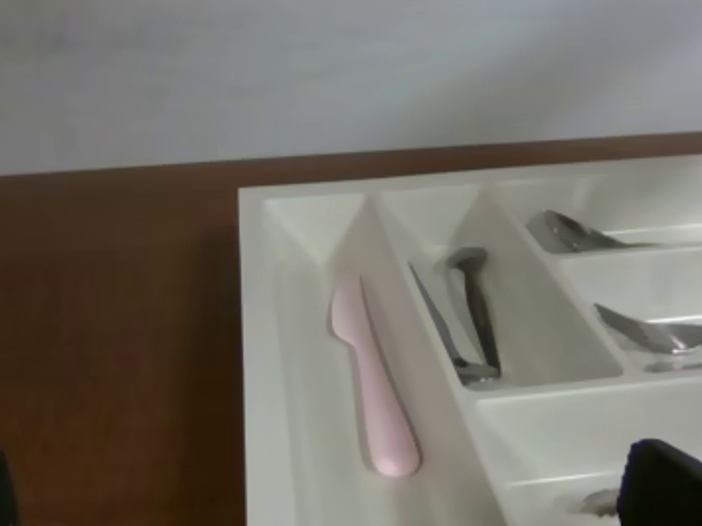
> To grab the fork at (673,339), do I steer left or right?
right
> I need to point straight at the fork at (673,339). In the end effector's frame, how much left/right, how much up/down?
20.5 centimeters to the right / 13.8 centimeters down
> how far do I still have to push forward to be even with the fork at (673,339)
24.1 centimeters
